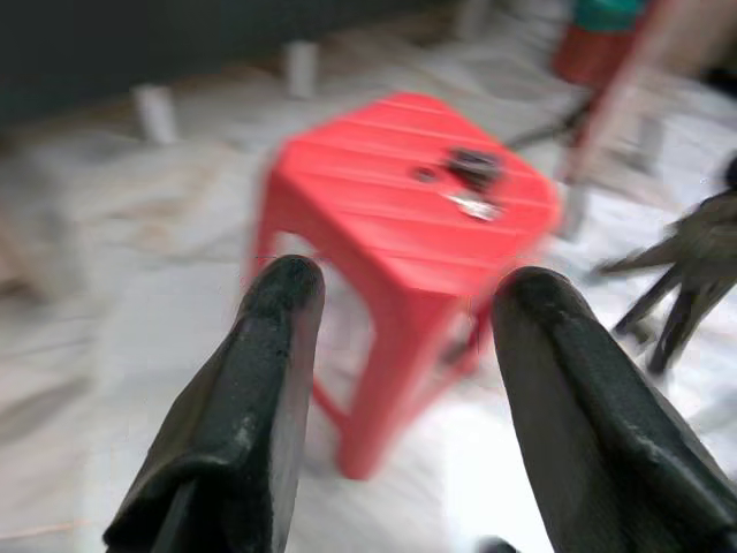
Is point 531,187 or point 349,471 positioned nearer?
point 531,187

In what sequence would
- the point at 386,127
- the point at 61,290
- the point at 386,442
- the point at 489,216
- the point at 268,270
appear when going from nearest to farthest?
1. the point at 268,270
2. the point at 489,216
3. the point at 386,127
4. the point at 386,442
5. the point at 61,290

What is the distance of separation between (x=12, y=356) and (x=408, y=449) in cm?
70.0

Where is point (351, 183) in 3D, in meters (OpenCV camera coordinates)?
(-0.022, -0.103, 0.506)

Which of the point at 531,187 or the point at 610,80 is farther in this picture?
the point at 610,80

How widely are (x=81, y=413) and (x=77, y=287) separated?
0.24 m

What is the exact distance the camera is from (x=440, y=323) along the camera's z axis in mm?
447

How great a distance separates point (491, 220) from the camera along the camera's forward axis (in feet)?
1.64

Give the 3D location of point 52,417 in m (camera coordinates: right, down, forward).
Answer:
(-0.526, 0.227, 0.765)

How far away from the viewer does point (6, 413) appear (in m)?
0.76

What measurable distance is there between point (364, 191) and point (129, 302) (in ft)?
1.96

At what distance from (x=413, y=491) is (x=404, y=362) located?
38.4cm

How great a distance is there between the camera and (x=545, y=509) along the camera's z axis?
0.08 m

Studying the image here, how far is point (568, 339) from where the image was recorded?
7.3cm

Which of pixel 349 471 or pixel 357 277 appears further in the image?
pixel 349 471

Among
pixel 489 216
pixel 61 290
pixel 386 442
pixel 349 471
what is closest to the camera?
pixel 489 216

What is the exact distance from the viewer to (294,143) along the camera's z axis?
0.53 meters

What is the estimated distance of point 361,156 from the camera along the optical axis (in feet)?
1.76

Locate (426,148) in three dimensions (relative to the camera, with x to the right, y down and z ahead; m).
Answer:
(0.066, -0.157, 0.561)

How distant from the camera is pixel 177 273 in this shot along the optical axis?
3.017ft

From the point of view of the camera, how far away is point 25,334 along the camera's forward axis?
0.82 meters

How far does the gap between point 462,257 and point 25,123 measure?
2.526 feet

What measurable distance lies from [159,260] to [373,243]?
2.080ft
